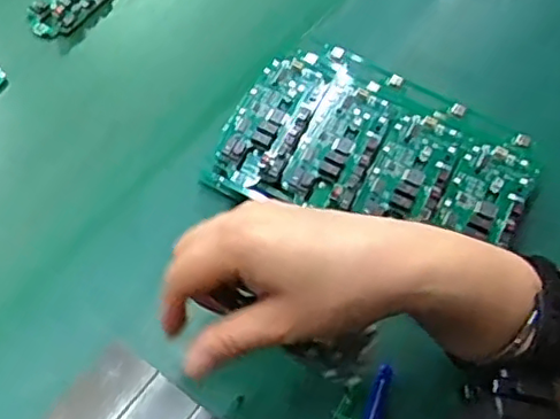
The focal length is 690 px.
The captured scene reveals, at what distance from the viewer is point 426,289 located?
31.4 cm

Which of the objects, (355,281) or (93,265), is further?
(93,265)

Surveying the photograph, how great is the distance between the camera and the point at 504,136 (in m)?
0.491

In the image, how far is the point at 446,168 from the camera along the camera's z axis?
44.5cm

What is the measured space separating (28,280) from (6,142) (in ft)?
0.371

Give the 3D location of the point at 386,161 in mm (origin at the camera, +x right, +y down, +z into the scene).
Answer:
(68, -31, 448)

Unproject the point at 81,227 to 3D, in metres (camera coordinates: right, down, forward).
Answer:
(-0.130, 0.012, 0.447)

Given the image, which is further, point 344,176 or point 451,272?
point 344,176

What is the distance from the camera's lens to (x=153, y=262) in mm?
436

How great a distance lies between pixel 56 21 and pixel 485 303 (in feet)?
1.317

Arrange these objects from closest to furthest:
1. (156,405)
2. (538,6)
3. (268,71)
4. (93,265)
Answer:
(156,405), (93,265), (268,71), (538,6)

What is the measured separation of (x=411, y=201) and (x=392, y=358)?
97 mm

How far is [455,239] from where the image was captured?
34.1cm

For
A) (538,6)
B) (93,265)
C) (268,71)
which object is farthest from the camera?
(538,6)

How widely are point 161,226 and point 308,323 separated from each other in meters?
0.166

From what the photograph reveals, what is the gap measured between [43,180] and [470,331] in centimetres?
29.4

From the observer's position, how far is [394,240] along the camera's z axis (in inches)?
12.80

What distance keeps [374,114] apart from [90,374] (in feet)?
0.796

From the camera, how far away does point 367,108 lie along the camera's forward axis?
0.465 meters

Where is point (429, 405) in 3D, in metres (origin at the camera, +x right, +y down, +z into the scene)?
(0.083, 0.110, 0.393)

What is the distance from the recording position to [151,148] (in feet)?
1.578

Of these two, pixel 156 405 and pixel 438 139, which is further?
pixel 438 139

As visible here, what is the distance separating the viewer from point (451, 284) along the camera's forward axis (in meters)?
0.316
